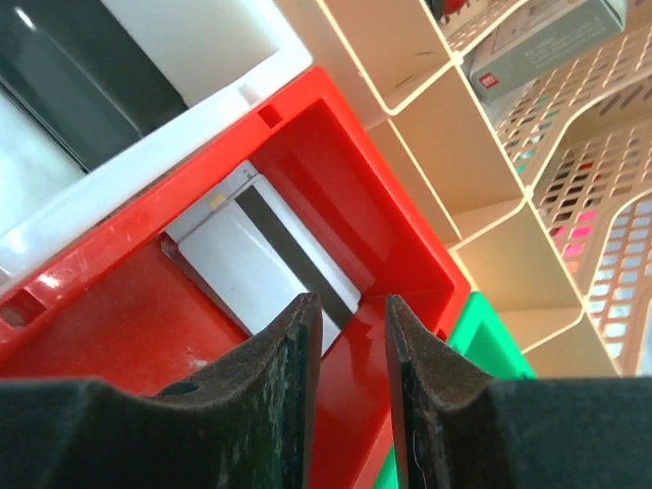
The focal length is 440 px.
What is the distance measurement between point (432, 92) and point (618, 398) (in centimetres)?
21.0

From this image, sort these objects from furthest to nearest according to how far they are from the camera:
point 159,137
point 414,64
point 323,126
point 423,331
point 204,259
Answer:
point 414,64, point 204,259, point 323,126, point 159,137, point 423,331

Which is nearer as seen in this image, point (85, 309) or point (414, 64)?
point (85, 309)

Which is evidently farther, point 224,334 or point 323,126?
point 224,334

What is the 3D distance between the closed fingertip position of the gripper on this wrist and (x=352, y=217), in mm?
63

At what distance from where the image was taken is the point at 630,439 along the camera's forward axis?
28 mm

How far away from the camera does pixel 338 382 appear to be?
198mm

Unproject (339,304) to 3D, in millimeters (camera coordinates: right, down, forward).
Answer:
(8, 31, 232)

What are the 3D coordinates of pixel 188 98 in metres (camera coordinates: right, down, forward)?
(-0.062, -0.067, 0.209)

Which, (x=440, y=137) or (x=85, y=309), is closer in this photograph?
(x=85, y=309)

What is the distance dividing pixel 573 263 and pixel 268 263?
20.8 cm

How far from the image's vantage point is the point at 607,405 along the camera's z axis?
0.099 ft

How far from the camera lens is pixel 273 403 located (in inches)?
3.09

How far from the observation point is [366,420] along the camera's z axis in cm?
16.7

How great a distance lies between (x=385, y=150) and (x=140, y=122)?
0.111 meters

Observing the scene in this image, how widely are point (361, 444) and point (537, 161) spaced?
0.618 ft

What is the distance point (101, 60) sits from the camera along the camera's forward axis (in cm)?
19.3

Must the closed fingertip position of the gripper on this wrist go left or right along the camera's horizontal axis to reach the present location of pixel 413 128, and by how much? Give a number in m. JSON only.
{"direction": "right", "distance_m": 0.038}

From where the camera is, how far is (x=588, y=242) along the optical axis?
28.8 cm

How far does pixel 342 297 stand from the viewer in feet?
0.768

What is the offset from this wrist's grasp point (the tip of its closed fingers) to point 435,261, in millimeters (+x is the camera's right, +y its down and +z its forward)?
(39, -12, 42)

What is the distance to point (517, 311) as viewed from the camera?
0.274 m

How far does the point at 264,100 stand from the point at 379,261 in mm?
96

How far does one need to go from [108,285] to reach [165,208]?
77 mm

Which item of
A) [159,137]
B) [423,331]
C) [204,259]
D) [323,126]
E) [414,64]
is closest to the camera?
[423,331]

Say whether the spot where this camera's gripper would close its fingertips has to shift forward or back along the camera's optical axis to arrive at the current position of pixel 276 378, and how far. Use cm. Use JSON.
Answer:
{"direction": "back", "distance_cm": 6.6}

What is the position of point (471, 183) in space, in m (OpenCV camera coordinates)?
(0.081, -0.034, 0.239)
